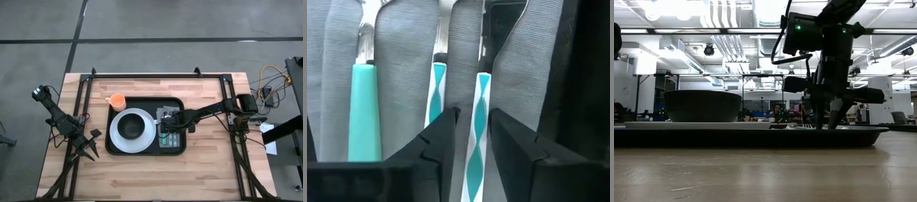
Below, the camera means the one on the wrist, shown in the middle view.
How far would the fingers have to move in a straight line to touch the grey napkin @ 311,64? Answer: Roughly 9.3 cm
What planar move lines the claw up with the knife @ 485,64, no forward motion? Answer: 0.3 cm right and 3.0 cm up
